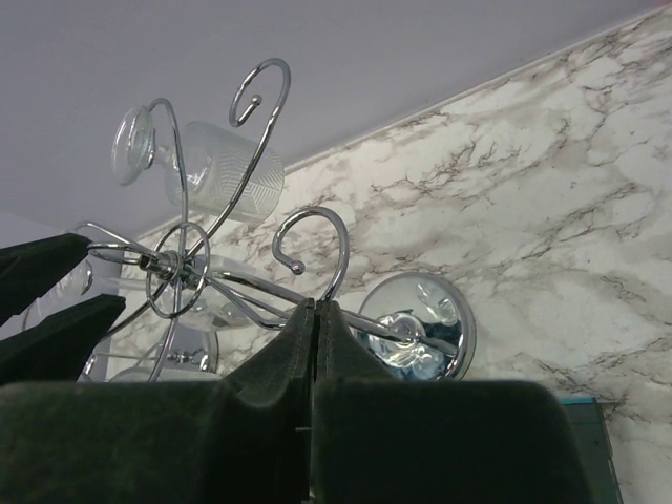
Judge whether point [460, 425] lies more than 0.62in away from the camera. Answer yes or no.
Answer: Yes.
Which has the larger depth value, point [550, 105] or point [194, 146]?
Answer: point [550, 105]
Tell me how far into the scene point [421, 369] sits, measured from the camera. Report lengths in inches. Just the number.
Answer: 17.8
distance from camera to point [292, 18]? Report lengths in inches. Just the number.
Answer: 17.6
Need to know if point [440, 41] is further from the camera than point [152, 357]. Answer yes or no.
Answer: No.
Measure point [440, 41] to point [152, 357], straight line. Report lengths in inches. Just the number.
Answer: 27.2
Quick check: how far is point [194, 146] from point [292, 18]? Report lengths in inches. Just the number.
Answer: 9.7
